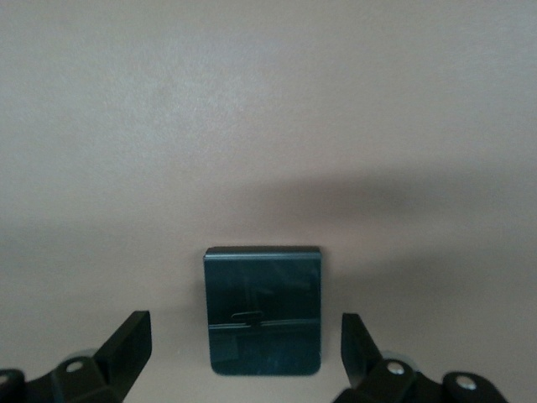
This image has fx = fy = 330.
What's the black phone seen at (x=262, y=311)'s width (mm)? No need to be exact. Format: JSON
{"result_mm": 69}
